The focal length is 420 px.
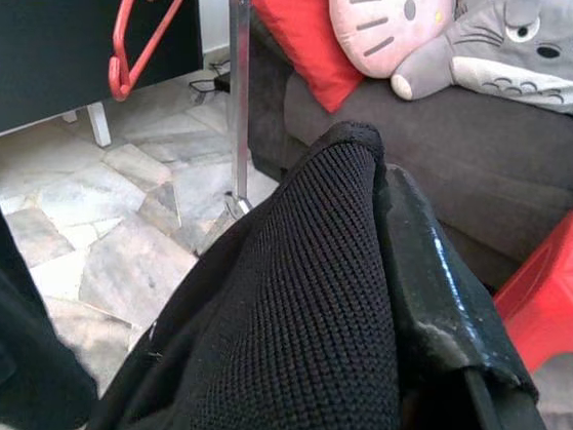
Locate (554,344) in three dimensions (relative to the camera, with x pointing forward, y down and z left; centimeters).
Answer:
(56.6, 17.8, -36.9)

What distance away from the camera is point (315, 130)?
1.08m

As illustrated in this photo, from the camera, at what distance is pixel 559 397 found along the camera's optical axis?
2.882 feet

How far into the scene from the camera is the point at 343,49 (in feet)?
3.03

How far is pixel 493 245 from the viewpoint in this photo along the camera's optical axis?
2.926 feet

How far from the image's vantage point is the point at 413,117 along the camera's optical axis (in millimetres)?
909

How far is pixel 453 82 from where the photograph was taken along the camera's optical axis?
921 millimetres

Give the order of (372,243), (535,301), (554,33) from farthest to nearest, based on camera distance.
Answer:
(554,33), (535,301), (372,243)

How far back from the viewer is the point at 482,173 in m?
0.84

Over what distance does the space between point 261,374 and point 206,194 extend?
4.211ft

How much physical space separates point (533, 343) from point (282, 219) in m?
0.65

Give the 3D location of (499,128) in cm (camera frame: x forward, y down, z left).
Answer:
(85.0, -17.8, -44.2)

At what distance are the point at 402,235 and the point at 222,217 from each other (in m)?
0.99

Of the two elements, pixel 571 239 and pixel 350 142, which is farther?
pixel 571 239

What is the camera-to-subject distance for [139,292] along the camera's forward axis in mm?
1016

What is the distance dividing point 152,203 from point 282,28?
2.116ft

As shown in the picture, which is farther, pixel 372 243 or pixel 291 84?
pixel 291 84

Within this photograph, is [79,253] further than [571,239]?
Yes

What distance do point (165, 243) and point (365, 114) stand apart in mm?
631

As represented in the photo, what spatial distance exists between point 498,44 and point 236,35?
0.56 meters

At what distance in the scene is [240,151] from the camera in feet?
2.50

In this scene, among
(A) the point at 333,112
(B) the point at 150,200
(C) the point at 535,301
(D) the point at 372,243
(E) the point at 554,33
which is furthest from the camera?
(B) the point at 150,200

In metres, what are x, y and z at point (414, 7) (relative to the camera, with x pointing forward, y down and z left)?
(0.877, -0.442, -0.274)
